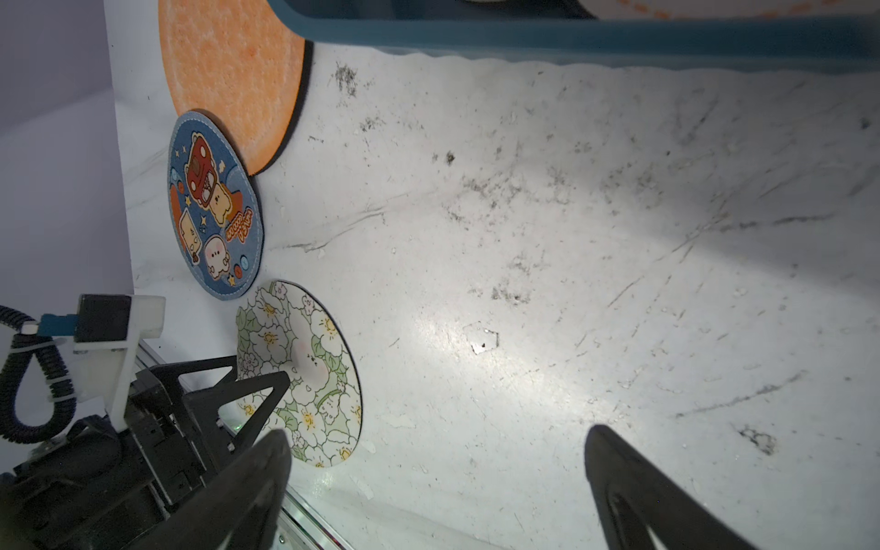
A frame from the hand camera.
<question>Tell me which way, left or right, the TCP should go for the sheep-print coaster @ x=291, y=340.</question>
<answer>Left</answer>
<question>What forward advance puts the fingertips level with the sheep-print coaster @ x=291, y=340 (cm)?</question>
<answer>17.9 cm</answer>
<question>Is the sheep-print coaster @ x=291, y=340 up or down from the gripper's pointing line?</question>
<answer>Down</answer>
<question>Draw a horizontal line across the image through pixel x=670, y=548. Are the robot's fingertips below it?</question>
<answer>No</answer>
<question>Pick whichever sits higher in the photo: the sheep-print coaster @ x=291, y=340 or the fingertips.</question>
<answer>The sheep-print coaster @ x=291, y=340</answer>
